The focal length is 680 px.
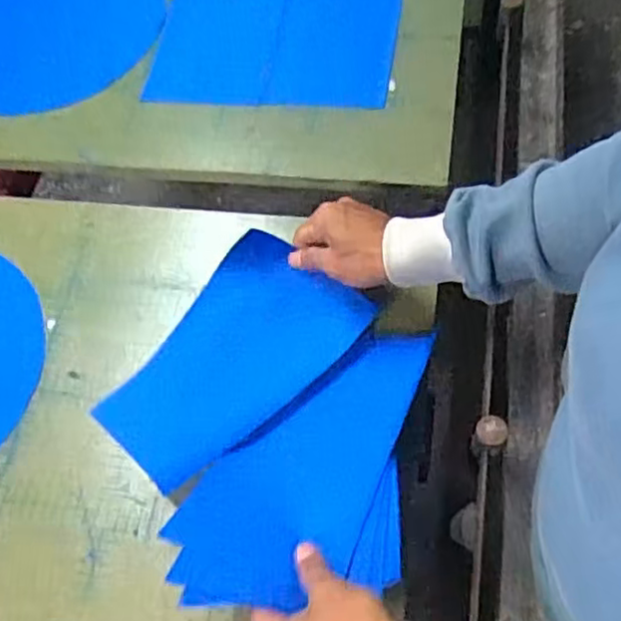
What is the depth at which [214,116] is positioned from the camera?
2.584 feet

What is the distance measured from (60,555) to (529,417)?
42.9cm

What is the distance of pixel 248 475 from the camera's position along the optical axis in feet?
1.815

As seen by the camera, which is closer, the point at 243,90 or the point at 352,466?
the point at 352,466

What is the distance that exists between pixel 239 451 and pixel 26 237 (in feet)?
1.163

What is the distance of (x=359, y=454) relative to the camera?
55.4 cm

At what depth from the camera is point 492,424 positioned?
53.4 centimetres

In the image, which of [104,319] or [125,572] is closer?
[125,572]

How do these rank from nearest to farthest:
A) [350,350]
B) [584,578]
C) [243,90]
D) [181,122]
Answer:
1. [584,578]
2. [350,350]
3. [181,122]
4. [243,90]

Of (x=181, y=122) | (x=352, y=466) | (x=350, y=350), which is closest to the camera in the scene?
(x=352, y=466)

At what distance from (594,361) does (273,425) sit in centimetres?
30.5

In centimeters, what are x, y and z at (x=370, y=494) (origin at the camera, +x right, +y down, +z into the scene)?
(4.9, 14.6, 52.1)

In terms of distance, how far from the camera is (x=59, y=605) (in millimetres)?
564

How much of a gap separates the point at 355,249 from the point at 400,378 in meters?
0.122

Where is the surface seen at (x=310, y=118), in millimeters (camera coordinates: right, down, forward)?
(3, -219, 800)

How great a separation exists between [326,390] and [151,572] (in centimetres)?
21.5

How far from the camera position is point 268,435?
0.586 metres

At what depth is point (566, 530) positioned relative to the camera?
14.88 inches

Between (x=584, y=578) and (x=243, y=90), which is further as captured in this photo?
(x=243, y=90)

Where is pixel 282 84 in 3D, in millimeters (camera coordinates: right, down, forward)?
(-41, -362, 1128)

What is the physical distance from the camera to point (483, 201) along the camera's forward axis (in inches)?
20.40

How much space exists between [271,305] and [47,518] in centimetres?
27.4

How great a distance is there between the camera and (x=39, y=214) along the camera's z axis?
75.2 cm
